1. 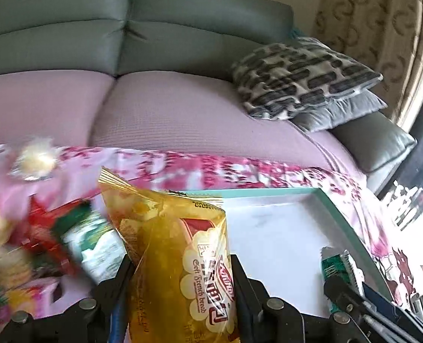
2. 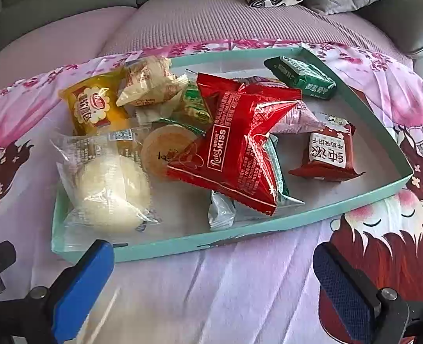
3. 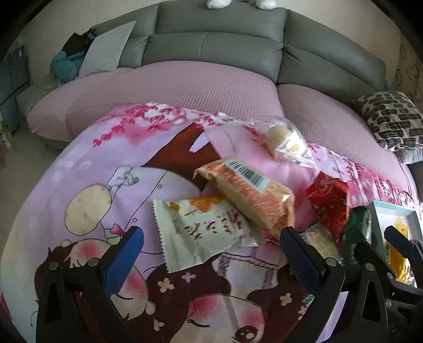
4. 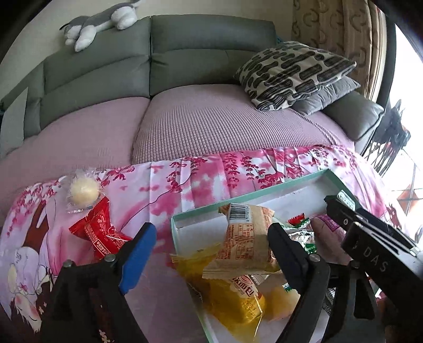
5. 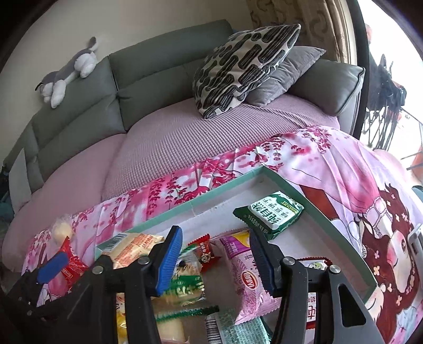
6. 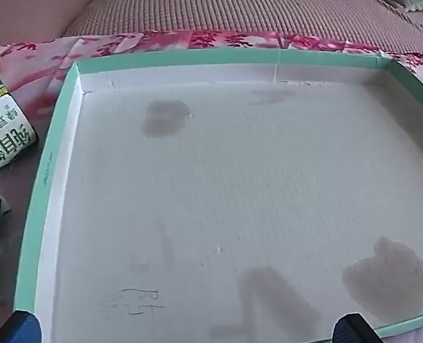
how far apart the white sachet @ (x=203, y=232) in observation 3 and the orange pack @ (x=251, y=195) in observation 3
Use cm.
4.9 cm.
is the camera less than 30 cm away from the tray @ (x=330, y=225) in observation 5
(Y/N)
Y.
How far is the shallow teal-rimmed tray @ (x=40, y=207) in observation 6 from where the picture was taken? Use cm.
15.8 cm.
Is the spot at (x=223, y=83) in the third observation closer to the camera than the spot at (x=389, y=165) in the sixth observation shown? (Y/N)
N.
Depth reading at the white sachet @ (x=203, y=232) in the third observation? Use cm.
12.9 cm.
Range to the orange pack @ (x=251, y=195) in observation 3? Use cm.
12.6 cm.
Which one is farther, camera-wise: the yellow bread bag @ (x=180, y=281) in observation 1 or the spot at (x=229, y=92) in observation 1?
The spot at (x=229, y=92) in observation 1.
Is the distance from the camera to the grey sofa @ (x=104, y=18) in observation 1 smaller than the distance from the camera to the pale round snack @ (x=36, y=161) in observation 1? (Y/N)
N.
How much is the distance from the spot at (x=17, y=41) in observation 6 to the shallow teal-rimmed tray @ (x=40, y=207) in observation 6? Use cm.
39.0 cm.
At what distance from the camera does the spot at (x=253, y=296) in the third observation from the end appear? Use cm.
10.9 cm.
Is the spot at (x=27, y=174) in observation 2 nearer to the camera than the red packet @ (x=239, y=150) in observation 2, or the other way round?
The red packet @ (x=239, y=150) in observation 2.
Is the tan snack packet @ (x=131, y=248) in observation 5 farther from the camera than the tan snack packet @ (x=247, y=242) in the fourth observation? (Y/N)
Y.
